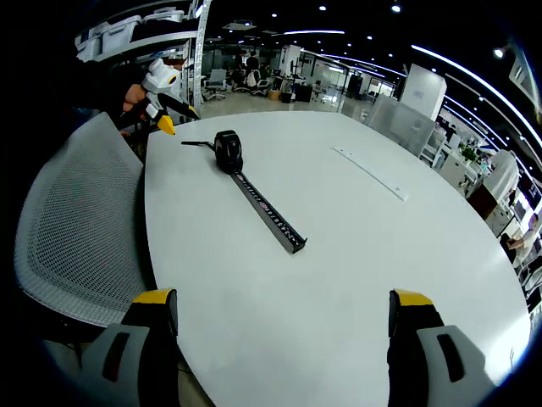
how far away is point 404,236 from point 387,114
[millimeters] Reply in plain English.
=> Straight line: 1002 mm.
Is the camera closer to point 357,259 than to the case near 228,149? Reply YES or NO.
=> YES.
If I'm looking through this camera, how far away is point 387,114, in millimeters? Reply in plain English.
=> Its depth is about 912 mm.
